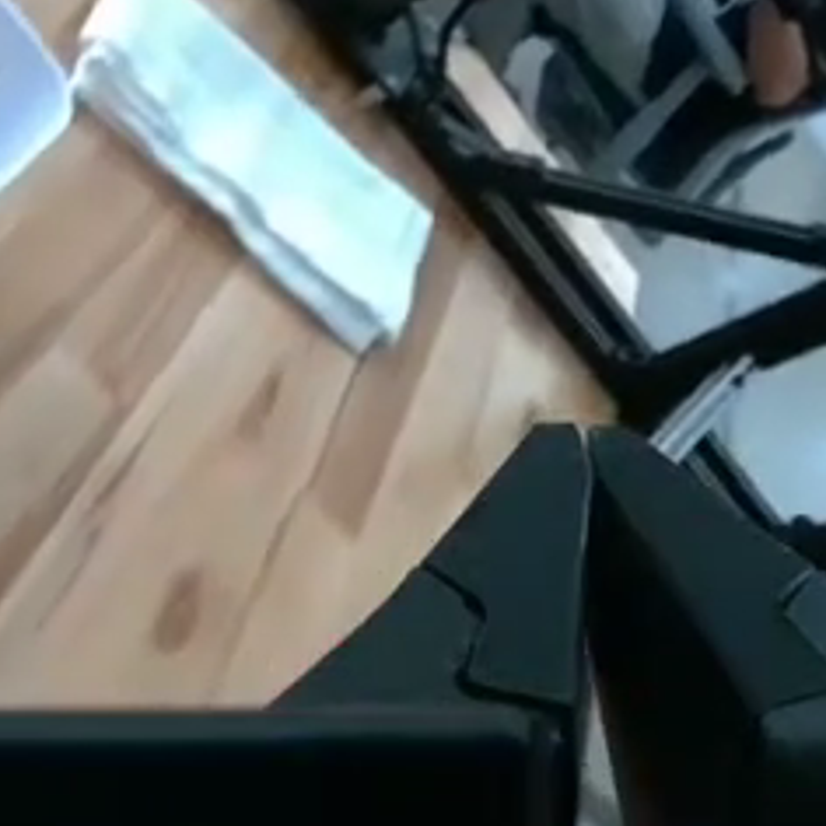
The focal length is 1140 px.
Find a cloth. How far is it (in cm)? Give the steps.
Pixel: (176, 78)
Endpoints: (96, 8), (411, 301)
Size in the image = sqrt((411 - 96)**2 + (301 - 8)**2) = 430 px
Physical size ~ 23.3 cm
Distance from the camera = focal length * physical size / size in the image = 1140 * 23.3 / 430 = 61.8 cm
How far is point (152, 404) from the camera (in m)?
0.490
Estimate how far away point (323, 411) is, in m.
0.582
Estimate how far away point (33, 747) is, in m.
0.034
